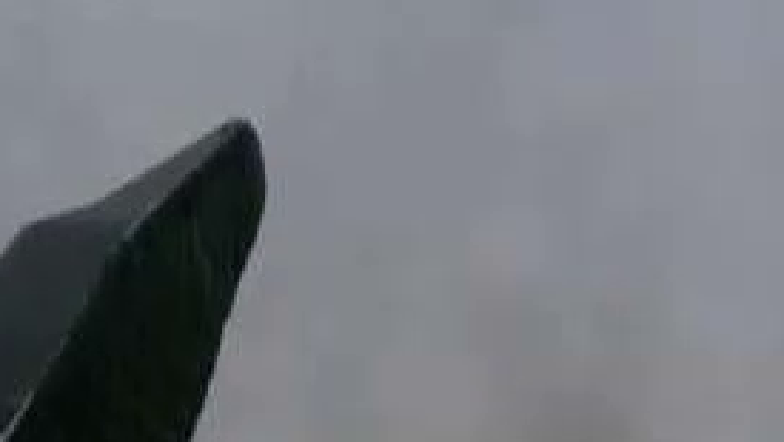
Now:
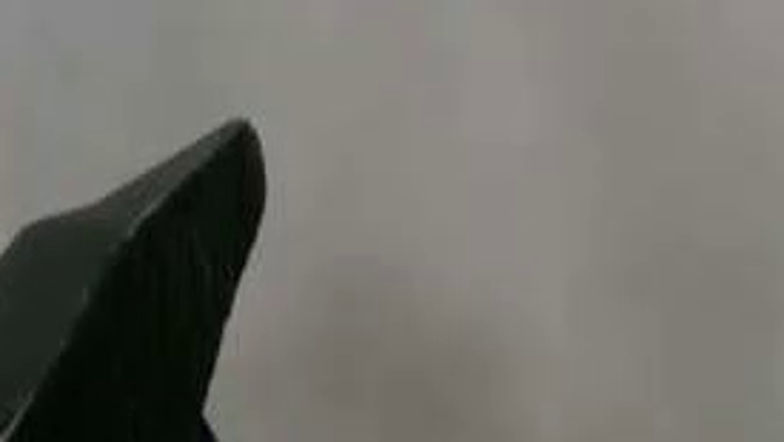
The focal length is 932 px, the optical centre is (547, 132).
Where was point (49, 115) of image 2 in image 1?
[301, 147]
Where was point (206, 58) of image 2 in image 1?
[455, 115]
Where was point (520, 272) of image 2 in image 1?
[746, 384]
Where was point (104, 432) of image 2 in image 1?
on the gripper
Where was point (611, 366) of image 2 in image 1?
out of view
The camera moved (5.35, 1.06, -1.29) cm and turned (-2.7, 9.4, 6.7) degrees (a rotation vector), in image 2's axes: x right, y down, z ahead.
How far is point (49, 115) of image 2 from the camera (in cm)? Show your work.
In image 1: (301, 147)
Lens distortion: small
With the camera's turn undone = (301, 147) rotated by (2.7, -9.4, -6.7) degrees = (130, 142)
Parallax in x = 130 - 49 = 81 px
Pixels from centre = 130 - 547 = -417 px
Depth = (focal length · move right - pixels from centre · move ahead) / parallax = (932 · 5.35 - (-417) · (-1.29)) / 81 = (4986.2 - 537.93) / 81 = 4448.27 / 81 = 54.9 cm
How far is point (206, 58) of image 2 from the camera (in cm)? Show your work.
In image 1: (455, 115)
Lens distortion: small, but non-square pixels can throw off triangulation
Depth by eye ≈ 52.9 cm
